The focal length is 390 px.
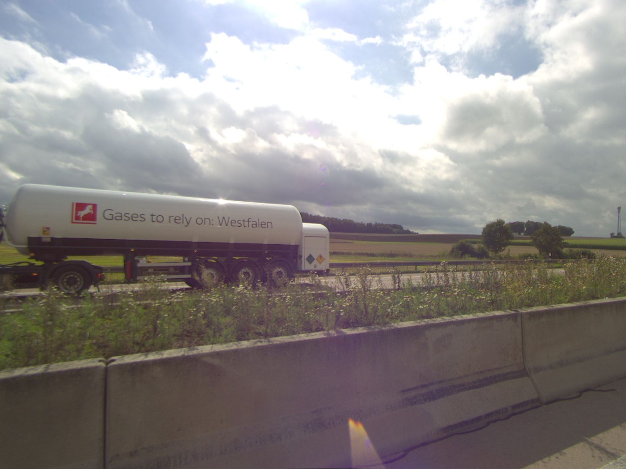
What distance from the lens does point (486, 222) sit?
71.2m

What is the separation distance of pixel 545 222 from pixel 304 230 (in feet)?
229

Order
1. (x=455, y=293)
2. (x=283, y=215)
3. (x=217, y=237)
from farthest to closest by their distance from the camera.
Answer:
(x=283, y=215), (x=217, y=237), (x=455, y=293)

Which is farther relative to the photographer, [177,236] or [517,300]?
[177,236]

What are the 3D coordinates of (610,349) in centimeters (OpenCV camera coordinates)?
(350, 130, 435)

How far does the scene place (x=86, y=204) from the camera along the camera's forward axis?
12.3 metres

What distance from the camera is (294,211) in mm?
15736

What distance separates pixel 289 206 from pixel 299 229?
985mm

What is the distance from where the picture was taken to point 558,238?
68.4 metres

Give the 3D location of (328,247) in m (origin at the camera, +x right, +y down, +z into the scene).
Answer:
(0.68, 0.55, 16.28)

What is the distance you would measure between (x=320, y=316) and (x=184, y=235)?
11.8 m

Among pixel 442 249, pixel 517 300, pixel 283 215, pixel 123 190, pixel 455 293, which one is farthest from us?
pixel 442 249

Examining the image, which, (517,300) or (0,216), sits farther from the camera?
(0,216)

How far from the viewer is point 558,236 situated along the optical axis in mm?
68523

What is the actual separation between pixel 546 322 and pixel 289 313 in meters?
2.77

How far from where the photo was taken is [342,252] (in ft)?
53.9

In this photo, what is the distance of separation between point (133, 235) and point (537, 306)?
12245 millimetres

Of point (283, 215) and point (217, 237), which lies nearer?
point (217, 237)

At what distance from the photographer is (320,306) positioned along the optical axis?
3395 millimetres

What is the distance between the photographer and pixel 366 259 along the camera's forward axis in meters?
24.8

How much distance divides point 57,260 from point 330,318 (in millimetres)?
12776

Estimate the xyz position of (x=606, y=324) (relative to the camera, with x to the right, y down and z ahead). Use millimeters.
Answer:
(3497, 1029, 4413)

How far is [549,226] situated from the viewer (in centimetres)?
6958
